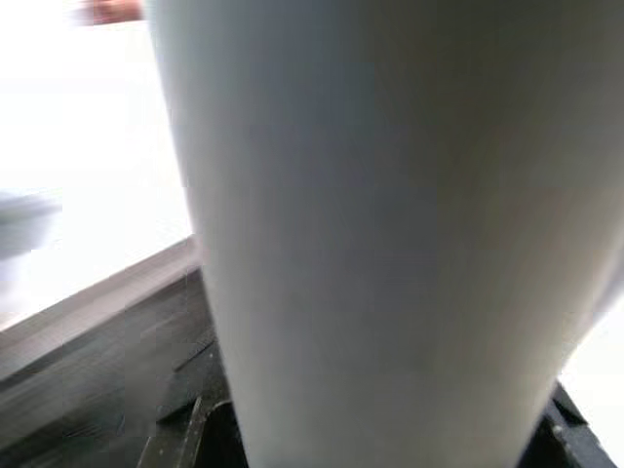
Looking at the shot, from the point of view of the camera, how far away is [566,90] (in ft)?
0.135

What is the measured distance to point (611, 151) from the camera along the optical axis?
4.3 centimetres

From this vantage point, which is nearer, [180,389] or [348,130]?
[348,130]

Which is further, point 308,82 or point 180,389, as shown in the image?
point 180,389

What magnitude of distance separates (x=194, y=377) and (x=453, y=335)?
0.142 ft

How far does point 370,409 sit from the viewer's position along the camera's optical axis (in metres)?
0.059

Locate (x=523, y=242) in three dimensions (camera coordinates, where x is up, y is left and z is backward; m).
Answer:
(-0.001, -0.024, -0.045)

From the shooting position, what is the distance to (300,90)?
0.140 feet

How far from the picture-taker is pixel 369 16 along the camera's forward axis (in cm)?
4.0

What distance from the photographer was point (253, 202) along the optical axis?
0.049 m

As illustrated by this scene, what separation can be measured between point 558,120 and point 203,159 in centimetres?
4.1

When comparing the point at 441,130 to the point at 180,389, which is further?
the point at 180,389

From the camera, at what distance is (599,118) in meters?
0.042

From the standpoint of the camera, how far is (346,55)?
0.137 feet

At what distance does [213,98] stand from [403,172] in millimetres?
24

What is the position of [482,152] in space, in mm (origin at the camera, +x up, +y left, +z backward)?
(8, -18, -42)

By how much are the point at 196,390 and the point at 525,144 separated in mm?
60

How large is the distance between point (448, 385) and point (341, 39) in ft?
0.155

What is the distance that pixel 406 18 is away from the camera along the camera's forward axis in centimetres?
4.0

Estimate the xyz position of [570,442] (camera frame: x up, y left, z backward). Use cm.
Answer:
(-3.3, -4.0, -6.1)
